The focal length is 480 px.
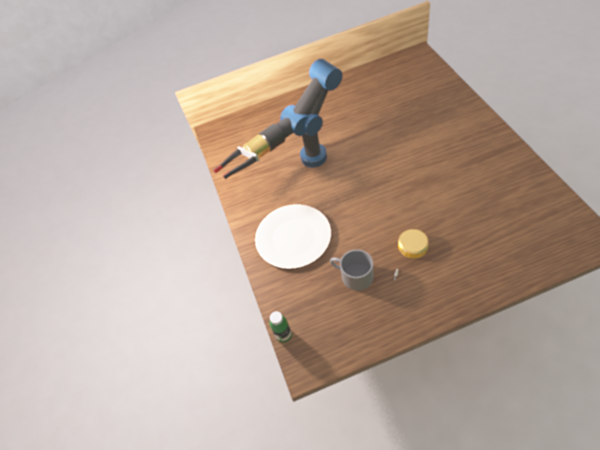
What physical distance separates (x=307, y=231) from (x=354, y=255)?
20.0 centimetres

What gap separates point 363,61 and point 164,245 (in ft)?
4.142

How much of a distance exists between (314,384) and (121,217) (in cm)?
166.0

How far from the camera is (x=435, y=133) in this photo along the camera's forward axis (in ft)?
5.465

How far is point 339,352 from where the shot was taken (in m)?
1.268

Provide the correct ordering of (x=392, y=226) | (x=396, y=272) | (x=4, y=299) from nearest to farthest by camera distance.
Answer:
(x=396, y=272) → (x=392, y=226) → (x=4, y=299)

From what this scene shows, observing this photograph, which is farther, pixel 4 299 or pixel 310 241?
pixel 4 299

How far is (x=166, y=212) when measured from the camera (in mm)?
2472

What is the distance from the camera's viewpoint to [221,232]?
234.4 cm

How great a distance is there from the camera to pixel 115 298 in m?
2.214

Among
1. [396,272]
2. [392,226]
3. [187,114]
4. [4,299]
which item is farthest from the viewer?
[4,299]

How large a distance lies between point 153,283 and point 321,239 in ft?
3.578

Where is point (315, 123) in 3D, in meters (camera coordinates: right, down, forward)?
(0.049, -0.321, 1.513)

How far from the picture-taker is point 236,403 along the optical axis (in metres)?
1.852

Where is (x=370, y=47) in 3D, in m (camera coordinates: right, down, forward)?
(0.280, -0.702, 1.895)

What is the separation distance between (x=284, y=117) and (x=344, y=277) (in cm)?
54.5

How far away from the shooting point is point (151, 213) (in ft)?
8.148

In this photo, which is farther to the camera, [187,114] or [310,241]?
[187,114]

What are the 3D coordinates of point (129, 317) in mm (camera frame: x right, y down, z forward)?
(-761, 413, 2145)

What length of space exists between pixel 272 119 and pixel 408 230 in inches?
28.69

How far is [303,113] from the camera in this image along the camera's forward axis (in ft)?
4.894

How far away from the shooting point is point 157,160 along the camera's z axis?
8.871ft

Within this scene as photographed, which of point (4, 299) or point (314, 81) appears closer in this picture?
point (314, 81)
